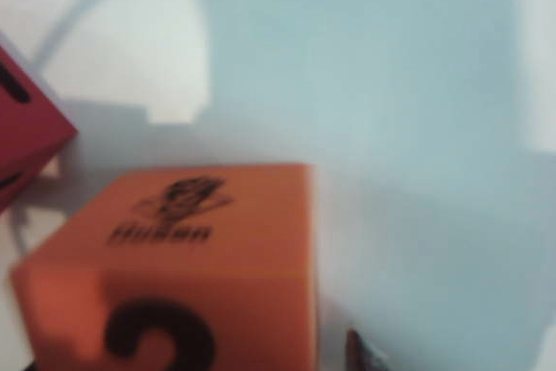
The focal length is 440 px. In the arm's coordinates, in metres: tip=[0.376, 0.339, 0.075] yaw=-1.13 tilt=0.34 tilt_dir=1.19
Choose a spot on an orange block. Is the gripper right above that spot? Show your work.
Orange block: at (170, 293)
Where the gripper would land: (249, 269)
Gap right in the picture ≈ 0.000 m
Gap up in the picture ≈ 0.024 m (measured parallel to the ground, though from here the point appears below the landing spot)
Picture right, in the arm's axes = (cos(yaw), sin(yaw)) = (cos(-1.13), sin(-1.13)) = (0.427, -0.904)
Picture up, in the arm's axes = (-sin(yaw), cos(yaw)) = (0.904, 0.427)
Move = gap right × picture right + gap up × picture up = 0.000 × (0.427, -0.904) + 0.024 × (0.904, 0.427) = (0.022, 0.010) m
New position = tip + move = (0.376, 0.339) + (0.022, 0.010) = (0.398, 0.349) m
Distance to move = √(0.022² + 0.010²) = 0.024 m
Lined up (within 0.02 m)? 0.024 ≥ 0.02, so no
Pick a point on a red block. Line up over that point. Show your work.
Red block: at (2, 128)
Where the gripper would land: (249, 269)
Gap right in the picture ≈ -0.057 m
Gap up in the picture ≈ 0.041 m
Picture right, in the arm's axes = (cos(yaw), sin(yaw)) = (cos(-1.13), sin(-1.13)) = (0.427, -0.904)
Picture up, in the arm's axes = (-sin(yaw), cos(yaw)) = (0.904, 0.427)
Move = gap right × picture right + gap up × picture up = -0.057 × (0.427, -0.904) + 0.041 × (0.904, 0.427) = (0.013, 0.069) m
New position = tip + move = (0.376, 0.339) + (0.013, 0.069) = (0.389, 0.408) m
Distance to move = √(0.013² + 0.069²) = 0.070 m
Lined up before the move (within 0.02 m)? 0.070 ≥ 0.02, so no
